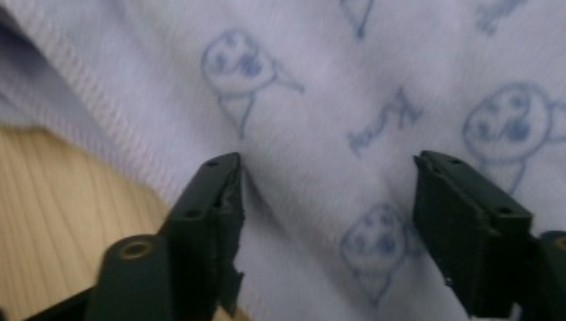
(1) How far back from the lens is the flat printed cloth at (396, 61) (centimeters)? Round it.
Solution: Close to 13 centimeters.
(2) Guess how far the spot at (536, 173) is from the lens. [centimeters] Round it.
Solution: The spot at (536, 173) sits about 11 centimeters away.
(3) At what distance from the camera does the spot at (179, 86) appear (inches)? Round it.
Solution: I'd say 5 inches.
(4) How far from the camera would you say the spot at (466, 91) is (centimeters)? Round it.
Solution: 12 centimeters or so.
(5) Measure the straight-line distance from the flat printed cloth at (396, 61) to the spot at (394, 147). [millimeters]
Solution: approx 31 millimeters
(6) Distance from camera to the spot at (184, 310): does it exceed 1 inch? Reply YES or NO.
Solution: YES
